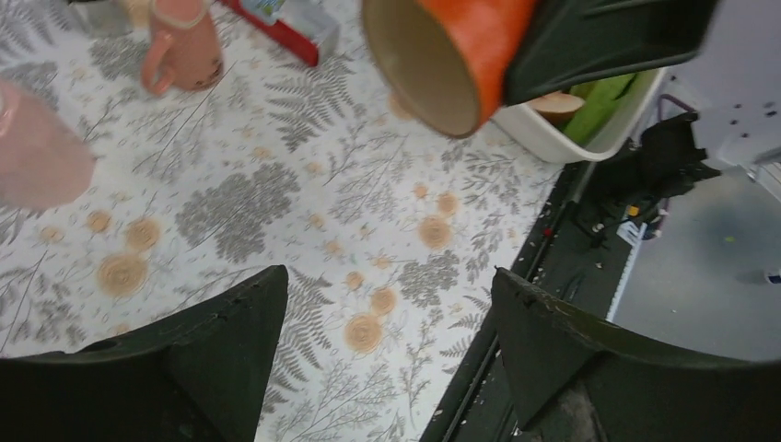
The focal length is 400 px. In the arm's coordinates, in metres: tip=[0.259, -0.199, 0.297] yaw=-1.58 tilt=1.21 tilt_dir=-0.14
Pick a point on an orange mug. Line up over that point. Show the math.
Orange mug: pixel (182, 60)
Spot straight below the gripper: (302, 325)
Error right in the image ≈ -0.139 m
Error up in the image ≈ 0.245 m
Image right, in the arm's axes = (cos(yaw), sin(yaw)) = (cos(-1.58), sin(-1.58)) = (-0.009, -1.000)
Image up, in the arm's axes = (-sin(yaw), cos(yaw)) = (1.000, -0.009)
Move = error right · image right + error up · image up = -0.139 · (-0.009, -1.000) + 0.245 · (1.000, -0.009) = (0.246, 0.137) m
New position = tip + move = (0.259, -0.199) + (0.246, 0.137) = (0.505, -0.062) m
Length of the move = √(0.246² + 0.137²) = 0.282 m
Already lined up (within 0.02 m)? 0.282 ≥ 0.02, so no
